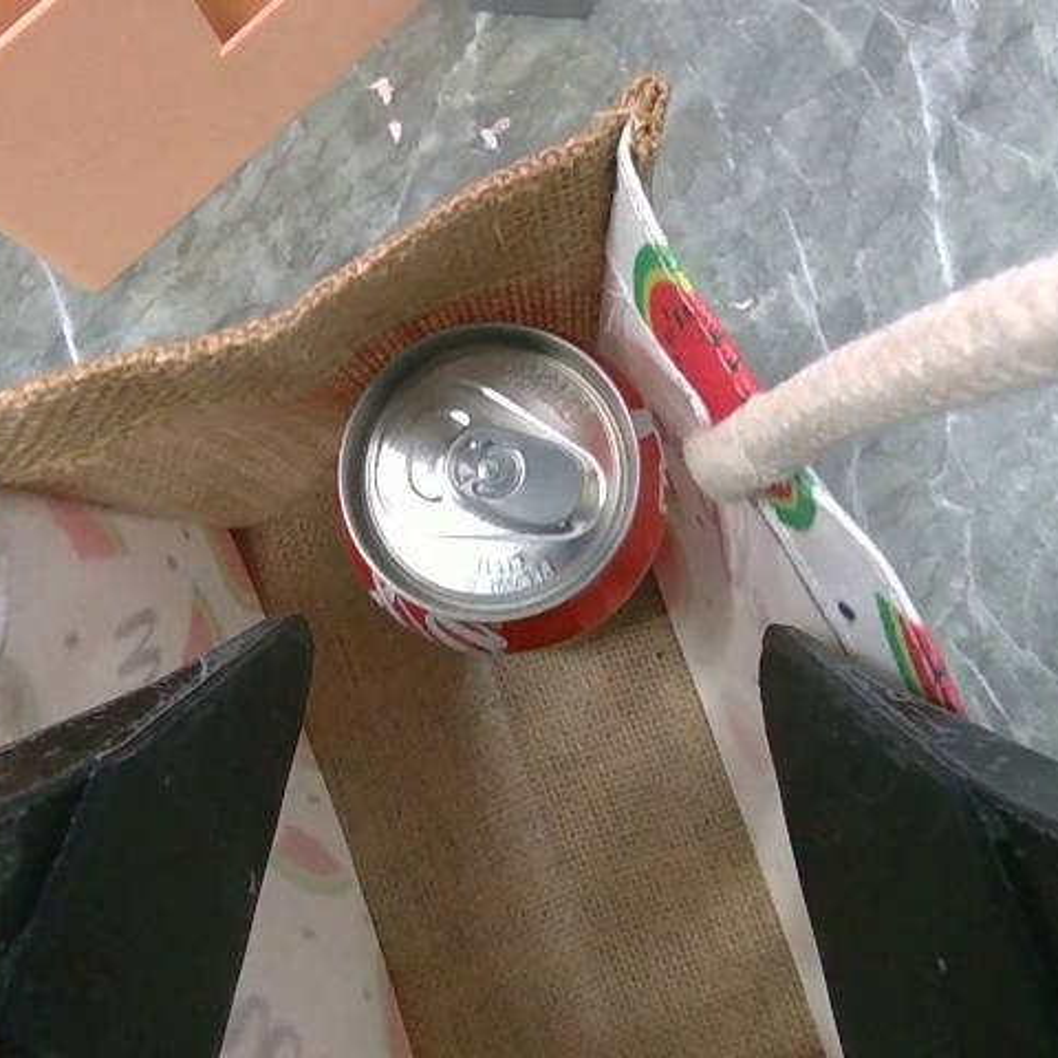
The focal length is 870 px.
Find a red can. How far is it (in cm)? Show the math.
Position in the image: (503, 505)
Endpoints: (340, 488), (664, 488)
Size in the image = 664 - 340 = 324 px
Physical size ~ 5.9 cm
Depth = focal length * physical size / size in the image = 870 * 5.9 / 324 = 15.8 cm
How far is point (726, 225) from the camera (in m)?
0.276
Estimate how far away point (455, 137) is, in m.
0.286
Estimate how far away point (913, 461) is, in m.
0.263
